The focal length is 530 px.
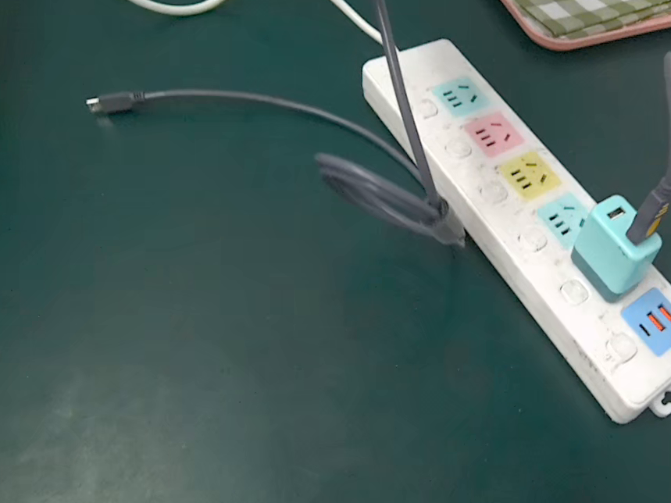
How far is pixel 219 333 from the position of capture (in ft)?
1.09

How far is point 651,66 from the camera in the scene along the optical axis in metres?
0.47

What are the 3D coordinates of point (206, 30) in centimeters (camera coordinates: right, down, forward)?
(-9.4, -16.6, 48.8)

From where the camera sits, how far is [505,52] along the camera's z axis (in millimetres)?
476

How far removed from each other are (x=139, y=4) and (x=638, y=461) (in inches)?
19.56

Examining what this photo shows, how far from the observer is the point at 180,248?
368mm

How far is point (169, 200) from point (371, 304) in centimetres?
14.6

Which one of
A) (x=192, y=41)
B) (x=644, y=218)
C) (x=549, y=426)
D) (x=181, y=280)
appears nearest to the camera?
(x=644, y=218)

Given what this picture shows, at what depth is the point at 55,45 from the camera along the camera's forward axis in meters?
0.48

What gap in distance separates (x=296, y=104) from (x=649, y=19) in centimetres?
37.8

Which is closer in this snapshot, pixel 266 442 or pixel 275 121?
pixel 266 442

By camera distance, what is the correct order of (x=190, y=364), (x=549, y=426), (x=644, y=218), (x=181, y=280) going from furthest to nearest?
(x=181, y=280)
(x=190, y=364)
(x=549, y=426)
(x=644, y=218)

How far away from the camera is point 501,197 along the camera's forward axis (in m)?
0.34

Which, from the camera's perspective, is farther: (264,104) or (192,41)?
(192,41)

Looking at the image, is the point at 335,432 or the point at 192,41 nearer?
the point at 335,432

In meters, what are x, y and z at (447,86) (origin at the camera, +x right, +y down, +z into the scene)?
(0.085, -0.117, 0.398)

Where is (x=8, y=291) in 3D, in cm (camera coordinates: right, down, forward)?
(-16.6, 2.2, 35.9)

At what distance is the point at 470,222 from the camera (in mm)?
348

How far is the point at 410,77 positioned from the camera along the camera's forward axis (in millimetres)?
406

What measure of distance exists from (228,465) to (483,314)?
0.523 ft

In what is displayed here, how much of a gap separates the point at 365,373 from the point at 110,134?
240mm

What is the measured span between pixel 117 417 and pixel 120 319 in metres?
0.05

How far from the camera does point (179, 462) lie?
0.29 meters
